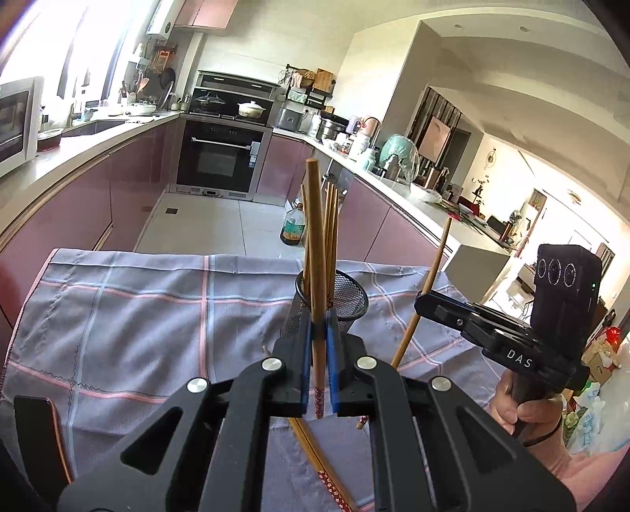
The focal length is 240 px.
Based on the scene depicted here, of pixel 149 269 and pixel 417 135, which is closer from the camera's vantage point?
pixel 149 269

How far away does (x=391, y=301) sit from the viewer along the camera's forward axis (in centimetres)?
44.8

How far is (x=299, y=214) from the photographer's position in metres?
1.847

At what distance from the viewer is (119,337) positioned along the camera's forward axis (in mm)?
200

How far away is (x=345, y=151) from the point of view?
1815mm

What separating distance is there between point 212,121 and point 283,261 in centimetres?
200.3

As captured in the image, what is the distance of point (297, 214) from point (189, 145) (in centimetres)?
122.4

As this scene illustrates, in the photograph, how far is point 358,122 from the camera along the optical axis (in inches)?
69.39

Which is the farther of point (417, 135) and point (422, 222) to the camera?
point (417, 135)

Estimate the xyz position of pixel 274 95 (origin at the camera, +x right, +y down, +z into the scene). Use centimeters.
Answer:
(-46.9, -174.2, 220.5)

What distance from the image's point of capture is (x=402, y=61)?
1.361 metres

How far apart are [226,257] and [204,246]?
1327 mm

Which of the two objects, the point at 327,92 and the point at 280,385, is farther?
the point at 327,92

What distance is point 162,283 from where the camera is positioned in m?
0.294

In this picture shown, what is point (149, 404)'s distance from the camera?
0.533 ft

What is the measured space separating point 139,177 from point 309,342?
4.955ft

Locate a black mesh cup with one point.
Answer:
[354,301]

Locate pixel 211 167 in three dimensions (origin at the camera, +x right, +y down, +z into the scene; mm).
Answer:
(-1009, -825, 2050)
